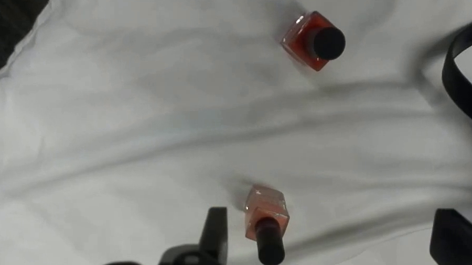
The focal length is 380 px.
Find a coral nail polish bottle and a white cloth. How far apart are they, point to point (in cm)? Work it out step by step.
Coral nail polish bottle: pixel (267, 216), depth: about 27.1 cm
White cloth: pixel (150, 108), depth: about 28.4 cm
Difference across the image: about 11.6 cm
Depth difference = 28.4 - 27.1 = 1.3 cm
Straight-line distance = sqrt(difference across the image^2 + depth difference^2) = sqrt(11.6^2 + 1.3^2) = 11.7 cm
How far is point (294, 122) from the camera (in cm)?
29.2
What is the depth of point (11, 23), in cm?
108.8
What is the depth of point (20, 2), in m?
1.067
